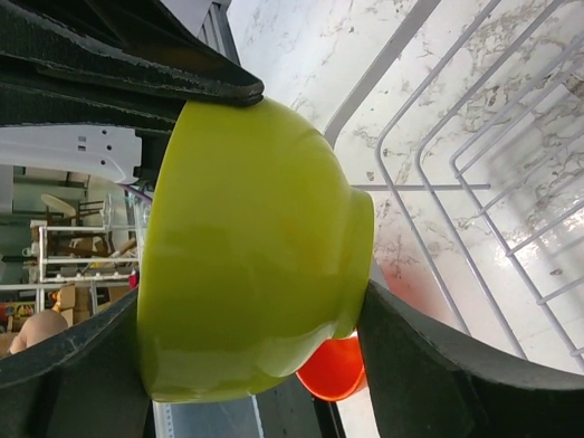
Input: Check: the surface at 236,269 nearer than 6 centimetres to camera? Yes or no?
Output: no
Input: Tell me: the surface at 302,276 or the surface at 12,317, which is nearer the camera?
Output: the surface at 302,276
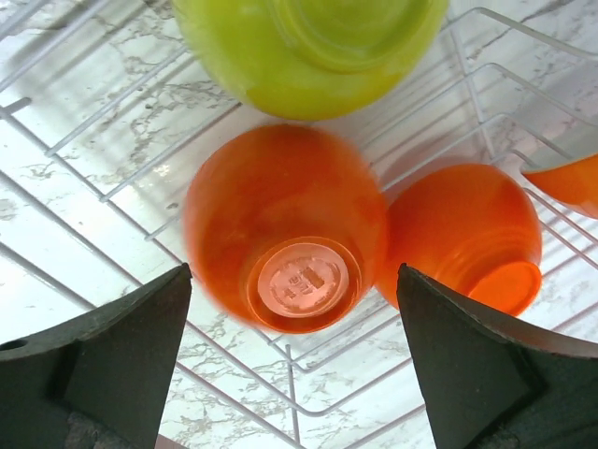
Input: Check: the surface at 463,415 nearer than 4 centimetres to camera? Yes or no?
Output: no
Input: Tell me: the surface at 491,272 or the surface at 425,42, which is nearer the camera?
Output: the surface at 425,42
